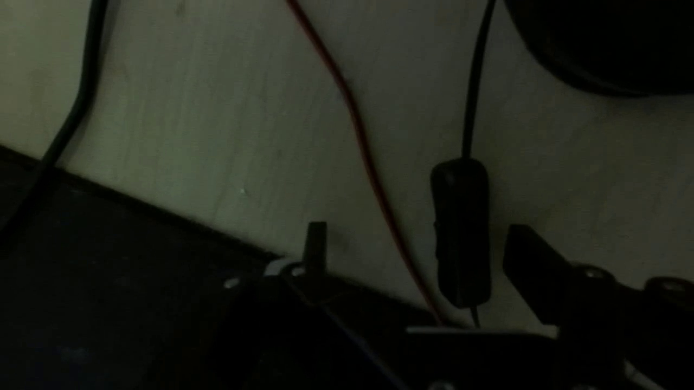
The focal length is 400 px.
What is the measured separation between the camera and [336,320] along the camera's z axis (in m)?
0.090

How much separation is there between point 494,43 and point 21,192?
0.186m

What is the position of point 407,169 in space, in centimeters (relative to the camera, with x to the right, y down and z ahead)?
(2.4, -1.1, 15.6)

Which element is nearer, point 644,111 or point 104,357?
point 644,111

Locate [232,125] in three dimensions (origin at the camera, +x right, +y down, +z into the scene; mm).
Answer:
(-43, -27, 149)

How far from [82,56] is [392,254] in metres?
0.138

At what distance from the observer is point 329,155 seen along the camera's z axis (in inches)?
6.04

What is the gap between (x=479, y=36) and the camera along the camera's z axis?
0.461 feet

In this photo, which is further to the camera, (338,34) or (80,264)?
(80,264)

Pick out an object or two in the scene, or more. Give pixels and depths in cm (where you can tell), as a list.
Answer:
- red cable (360, 129)
- small black inline switch (461, 233): 15.1 cm

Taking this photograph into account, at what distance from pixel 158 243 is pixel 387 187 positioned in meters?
0.096

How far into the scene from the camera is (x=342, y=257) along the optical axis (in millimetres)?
168

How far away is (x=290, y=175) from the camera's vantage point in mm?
156

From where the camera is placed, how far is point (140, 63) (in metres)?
0.142

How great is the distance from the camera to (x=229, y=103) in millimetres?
147

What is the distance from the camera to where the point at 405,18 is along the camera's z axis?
0.453 feet

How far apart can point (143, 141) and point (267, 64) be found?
5.6 centimetres

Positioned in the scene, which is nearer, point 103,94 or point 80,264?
point 103,94
